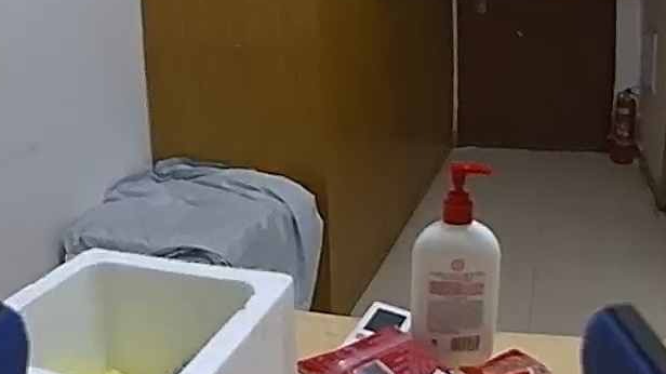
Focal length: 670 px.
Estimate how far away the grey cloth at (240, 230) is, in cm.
191.3
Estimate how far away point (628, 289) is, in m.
2.21
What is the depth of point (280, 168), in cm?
197.9
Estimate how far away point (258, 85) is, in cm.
195.1
